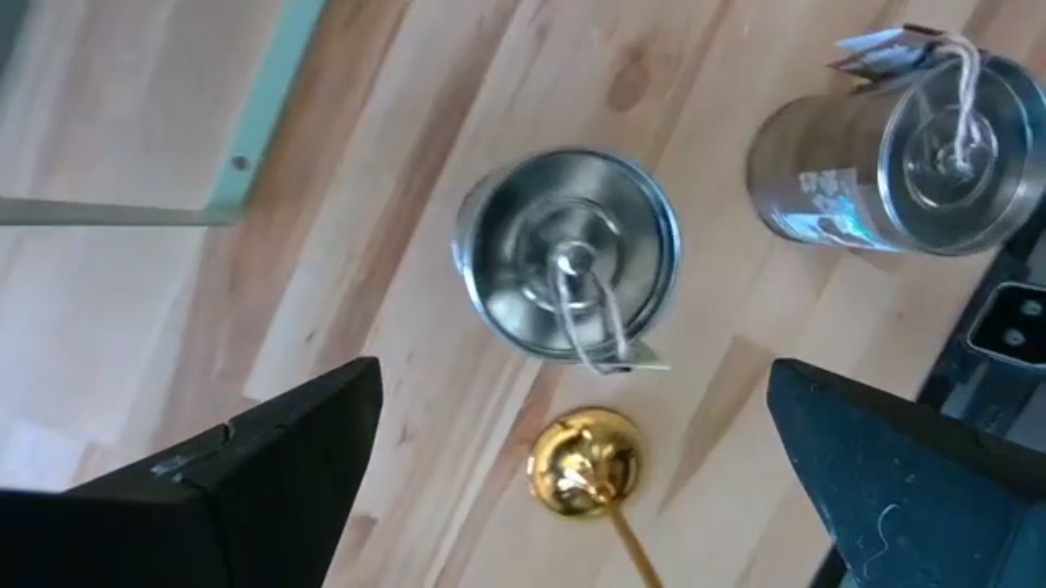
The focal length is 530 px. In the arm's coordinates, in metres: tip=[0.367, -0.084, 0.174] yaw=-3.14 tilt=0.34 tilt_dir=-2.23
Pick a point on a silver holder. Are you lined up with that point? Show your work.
Silver holder: pixel (567, 273)
Going straight down, the gripper lands at: (509, 336)
Error right in the image ~ 0.021 m
Error up in the image ~ 0.021 m
Image right, in the arm's axes = (cos(yaw), sin(yaw)) = (cos(-3.14), sin(-3.14)) = (-1.000, -0.002)
Image up, in the arm's axes = (-sin(yaw), cos(yaw)) = (0.002, -1.000)
Move = error right * image right + error up * image up = 0.021 * (-1.000, -0.002) + 0.021 * (0.002, -1.000) = (-0.021, -0.021) m
Goal = tip + move = (0.367, -0.084) + (-0.021, -0.021) = (0.346, -0.105) m
Length of the move = sqrt((-0.021)**2 + (-0.021)**2) = 0.030 m
Lined up (within 0.02 m)? 0.030 >= 0.02, so no
